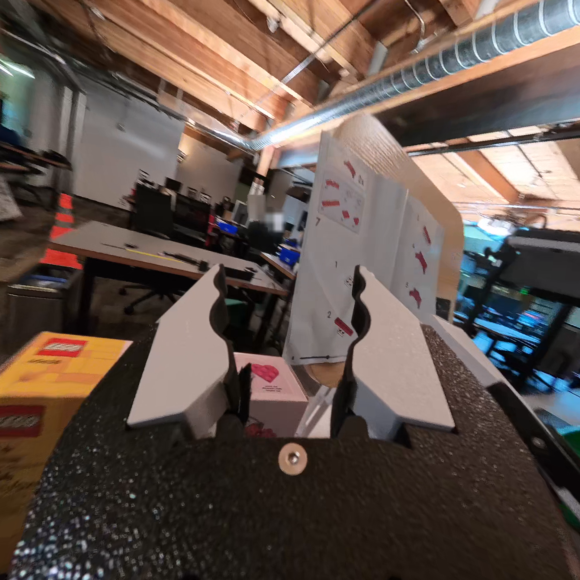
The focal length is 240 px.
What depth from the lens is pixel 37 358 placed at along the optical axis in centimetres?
14.5

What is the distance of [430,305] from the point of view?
1.029 ft

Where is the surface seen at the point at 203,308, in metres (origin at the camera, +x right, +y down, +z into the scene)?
(-0.034, 0.007, 0.097)

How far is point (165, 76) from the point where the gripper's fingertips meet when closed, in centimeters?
674.7

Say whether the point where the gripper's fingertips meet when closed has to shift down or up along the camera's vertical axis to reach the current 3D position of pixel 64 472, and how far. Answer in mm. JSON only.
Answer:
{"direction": "down", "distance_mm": 53}

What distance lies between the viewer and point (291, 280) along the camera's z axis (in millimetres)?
1621

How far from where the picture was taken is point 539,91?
70.61 inches

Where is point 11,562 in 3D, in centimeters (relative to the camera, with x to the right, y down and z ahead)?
(-17.4, 17.0, 15.2)

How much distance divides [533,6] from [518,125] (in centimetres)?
69.4

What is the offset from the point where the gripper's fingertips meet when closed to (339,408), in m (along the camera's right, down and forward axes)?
(0.040, 0.111, 0.045)

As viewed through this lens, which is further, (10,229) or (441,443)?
(10,229)

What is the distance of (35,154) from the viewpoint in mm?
3789

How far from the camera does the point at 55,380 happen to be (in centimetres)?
13.6

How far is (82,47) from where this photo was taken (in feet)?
14.804

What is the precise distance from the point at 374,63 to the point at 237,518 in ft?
13.460

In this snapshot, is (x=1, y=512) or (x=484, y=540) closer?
(x=484, y=540)

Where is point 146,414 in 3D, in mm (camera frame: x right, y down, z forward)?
(-36, 31, 61)

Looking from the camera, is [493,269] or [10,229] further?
[10,229]

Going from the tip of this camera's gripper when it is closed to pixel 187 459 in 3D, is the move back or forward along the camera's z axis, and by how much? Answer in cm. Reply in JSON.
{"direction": "back", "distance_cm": 10.3}

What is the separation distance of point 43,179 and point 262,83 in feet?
15.016

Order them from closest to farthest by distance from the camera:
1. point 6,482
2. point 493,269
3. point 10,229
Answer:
point 6,482, point 493,269, point 10,229

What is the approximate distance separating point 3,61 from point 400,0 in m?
6.697

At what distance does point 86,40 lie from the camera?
442.0 cm

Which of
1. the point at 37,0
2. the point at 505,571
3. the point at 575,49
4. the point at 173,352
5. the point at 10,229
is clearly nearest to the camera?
the point at 505,571

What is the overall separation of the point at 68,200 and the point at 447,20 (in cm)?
387.3

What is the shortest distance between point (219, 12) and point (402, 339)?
187.39 inches

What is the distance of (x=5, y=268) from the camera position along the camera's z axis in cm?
200.1
